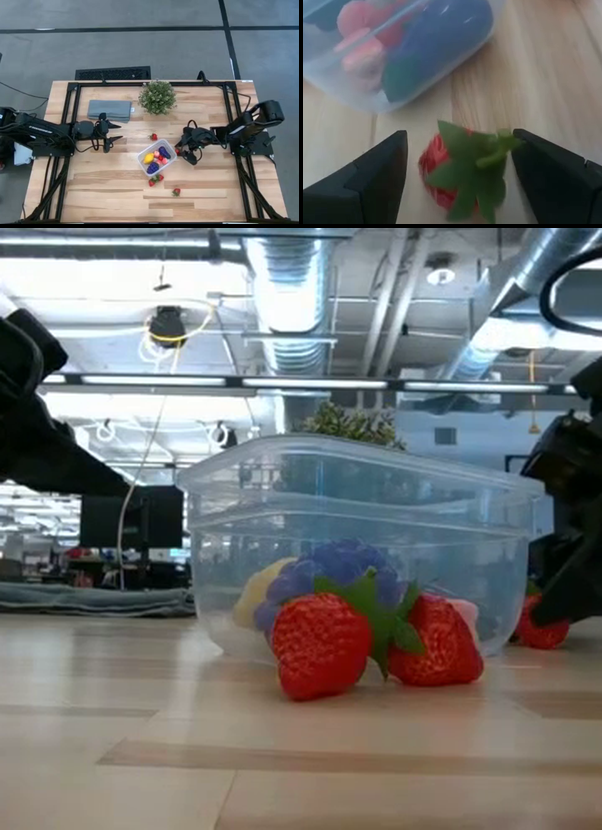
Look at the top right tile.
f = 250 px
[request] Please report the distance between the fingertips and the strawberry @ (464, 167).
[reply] 0.9 in
